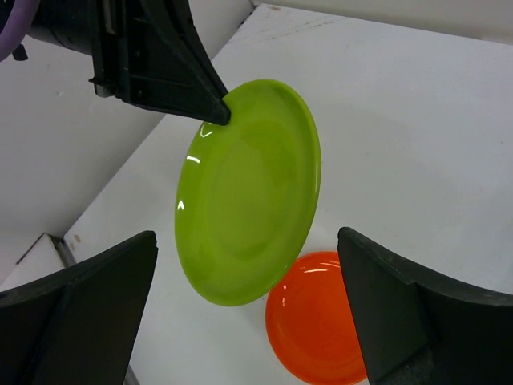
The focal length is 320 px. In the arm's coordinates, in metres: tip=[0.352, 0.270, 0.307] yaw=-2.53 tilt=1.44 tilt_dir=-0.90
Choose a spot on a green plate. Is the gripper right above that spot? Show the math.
Green plate: at (248, 190)
Spot straight below the gripper: (272, 256)
Gap right in the picture ≈ -0.018 m
Gap up in the picture ≈ 0.052 m
Picture right, in the arm's axes = (cos(yaw), sin(yaw)) = (cos(-2.53), sin(-2.53)) = (-0.819, -0.574)
Picture up, in the arm's axes = (-sin(yaw), cos(yaw)) = (0.574, -0.819)
Move = gap right × picture right + gap up × picture up = -0.018 × (-0.819, -0.574) + 0.052 × (0.574, -0.819) = (0.045, -0.032) m
Goal = tip + move = (0.352, 0.270) + (0.045, -0.032) = (0.397, 0.238) m
Length of the move = √(0.045² + (-0.032)²) = 0.055 m
Lined up (within 0.02 m)? 0.055 ≥ 0.02, so no
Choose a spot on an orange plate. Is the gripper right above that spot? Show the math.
Orange plate: at (309, 318)
Spot straight below the gripper: (272, 256)
Gap right in the picture ≈ -0.053 m, after correcting for the viewing angle (in raw pixels, the point is right of the landing spot)
Gap up in the picture ≈ 0.010 m, after correcting for the viewing angle (in raw pixels, the point is below the landing spot)
Picture right, in the arm's axes = (cos(yaw), sin(yaw)) = (cos(-2.53), sin(-2.53)) = (-0.819, -0.574)
Picture up, in the arm's axes = (-sin(yaw), cos(yaw)) = (0.574, -0.819)
Move = gap right × picture right + gap up × picture up = -0.053 × (-0.819, -0.574) + 0.010 × (0.574, -0.819) = (0.049, 0.022) m
Goal = tip + move = (0.352, 0.270) + (0.049, 0.022) = (0.401, 0.292) m
Length of the move = √(0.049² + 0.022²) = 0.054 m
Lined up (within 0.02 m)? 0.054 ≥ 0.02, so no
